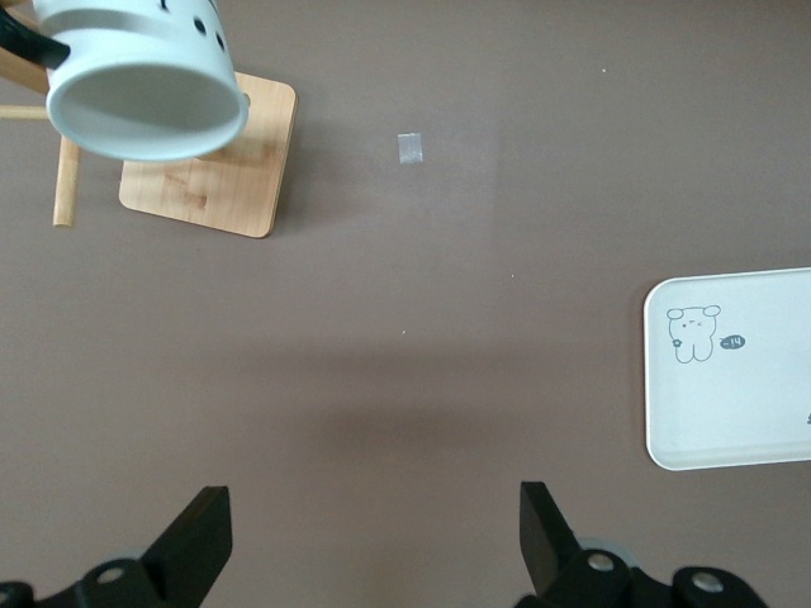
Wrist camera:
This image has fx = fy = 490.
For a student exercise: find the displacement, in the gripper frame, from the fingertips to the cup at (142, 79). [cm] Reply in plain English.
Along the gripper's own axes, the cup at (142, 79) is offset from the fingertips by 12.9 centimetres left, 17.4 centimetres up and 10.5 centimetres forward.
